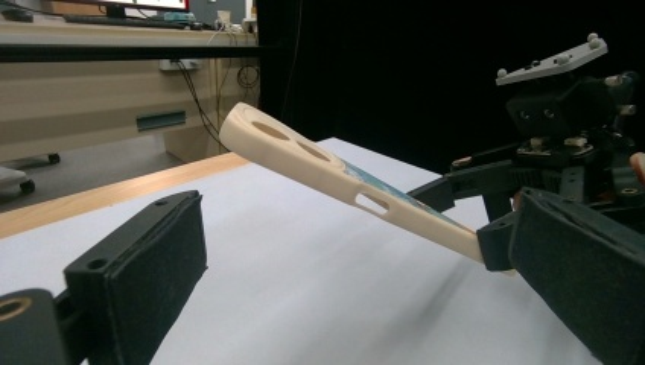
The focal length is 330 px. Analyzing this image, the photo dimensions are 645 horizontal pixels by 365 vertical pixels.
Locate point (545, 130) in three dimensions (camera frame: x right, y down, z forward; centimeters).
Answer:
(14.3, -3.4, 21.2)

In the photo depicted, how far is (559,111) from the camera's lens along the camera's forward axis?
0.193m

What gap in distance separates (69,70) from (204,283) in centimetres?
125.7

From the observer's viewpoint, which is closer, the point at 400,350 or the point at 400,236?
the point at 400,350

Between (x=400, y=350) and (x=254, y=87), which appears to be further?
(x=254, y=87)

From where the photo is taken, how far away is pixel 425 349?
24.2 cm

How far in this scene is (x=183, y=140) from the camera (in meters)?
1.904

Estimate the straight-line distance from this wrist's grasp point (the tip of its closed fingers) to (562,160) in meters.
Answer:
0.160

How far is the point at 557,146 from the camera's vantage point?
0.208 metres

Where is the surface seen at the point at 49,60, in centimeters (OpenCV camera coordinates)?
(-71.3, -31.8, 85.1)

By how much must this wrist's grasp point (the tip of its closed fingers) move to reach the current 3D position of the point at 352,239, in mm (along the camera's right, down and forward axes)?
(21, 55, 244)

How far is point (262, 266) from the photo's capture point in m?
0.306

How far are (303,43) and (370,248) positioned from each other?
126.9 cm

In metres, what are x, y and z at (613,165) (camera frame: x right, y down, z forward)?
(0.156, -0.009, 0.176)

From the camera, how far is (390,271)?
316 mm

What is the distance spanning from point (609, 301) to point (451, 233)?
0.309 feet

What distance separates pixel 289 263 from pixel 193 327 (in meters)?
0.101

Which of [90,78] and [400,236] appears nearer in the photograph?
[400,236]

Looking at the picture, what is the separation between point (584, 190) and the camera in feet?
0.549

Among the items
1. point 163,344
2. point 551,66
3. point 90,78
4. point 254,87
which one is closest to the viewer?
point 551,66

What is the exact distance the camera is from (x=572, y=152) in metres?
0.193

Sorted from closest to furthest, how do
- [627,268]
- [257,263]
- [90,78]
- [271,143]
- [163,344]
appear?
1. [627,268]
2. [271,143]
3. [163,344]
4. [257,263]
5. [90,78]

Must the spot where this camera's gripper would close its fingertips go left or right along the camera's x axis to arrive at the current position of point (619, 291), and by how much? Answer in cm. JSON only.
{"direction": "right", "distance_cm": 4.7}

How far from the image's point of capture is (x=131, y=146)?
6.798ft

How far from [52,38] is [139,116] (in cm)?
38.9

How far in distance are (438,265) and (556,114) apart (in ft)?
0.604

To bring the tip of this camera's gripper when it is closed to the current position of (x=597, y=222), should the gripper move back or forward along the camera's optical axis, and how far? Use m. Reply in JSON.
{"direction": "back", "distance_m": 0.043}
